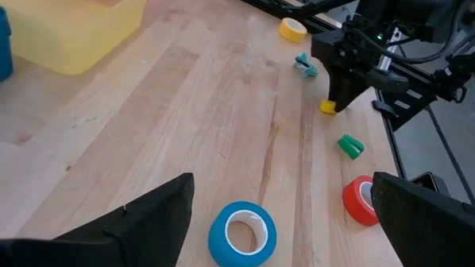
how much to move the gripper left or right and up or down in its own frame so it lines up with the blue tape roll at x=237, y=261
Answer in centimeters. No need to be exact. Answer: The alignment correction needed for the blue tape roll at x=237, y=261 in gripper coordinates is 3 cm left and 12 cm down.
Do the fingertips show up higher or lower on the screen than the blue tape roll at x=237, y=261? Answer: In the camera image, the fingertips appear higher than the blue tape roll at x=237, y=261.
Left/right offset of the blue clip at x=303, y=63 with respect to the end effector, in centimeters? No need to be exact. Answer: Taken left-right from the claw, the blue clip at x=303, y=63 is located 8 cm right.
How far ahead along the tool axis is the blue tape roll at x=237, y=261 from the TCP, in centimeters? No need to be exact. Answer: Depth-wise, along the approach, the blue tape roll at x=237, y=261 lies in front of the fingers by 7 cm.
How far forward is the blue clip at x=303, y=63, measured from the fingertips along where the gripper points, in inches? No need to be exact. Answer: In the pointing direction, the distance still to close between the jaws and the blue clip at x=303, y=63 is 17 in.
